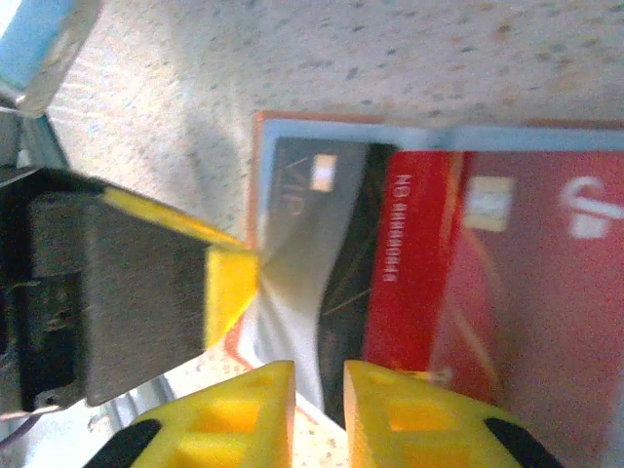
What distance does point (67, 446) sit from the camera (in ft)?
1.162

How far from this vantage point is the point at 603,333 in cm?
7.2

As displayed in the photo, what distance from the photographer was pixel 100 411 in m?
0.289

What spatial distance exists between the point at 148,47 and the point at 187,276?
0.194 meters

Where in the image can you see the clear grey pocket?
[284, 284]

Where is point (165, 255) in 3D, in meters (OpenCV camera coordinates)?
(-0.042, 0.005, 0.109)

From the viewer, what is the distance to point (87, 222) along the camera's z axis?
9.8 centimetres

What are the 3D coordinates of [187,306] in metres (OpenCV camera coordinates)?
(-0.038, 0.021, 0.115)

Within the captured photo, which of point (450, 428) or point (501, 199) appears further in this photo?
point (501, 199)

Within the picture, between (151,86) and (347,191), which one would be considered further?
(151,86)

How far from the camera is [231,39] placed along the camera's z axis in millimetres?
174

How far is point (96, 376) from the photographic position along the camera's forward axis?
0.107 m

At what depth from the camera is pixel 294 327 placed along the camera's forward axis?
0.132 m

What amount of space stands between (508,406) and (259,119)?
0.132 meters

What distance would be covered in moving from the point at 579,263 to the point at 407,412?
0.045 metres

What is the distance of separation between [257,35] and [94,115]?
21.9cm

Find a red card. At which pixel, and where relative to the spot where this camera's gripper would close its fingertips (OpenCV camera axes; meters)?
[430, 284], offset (0.028, -0.023, 0.004)

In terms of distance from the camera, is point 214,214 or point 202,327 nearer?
point 202,327

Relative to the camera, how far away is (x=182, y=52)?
207 millimetres
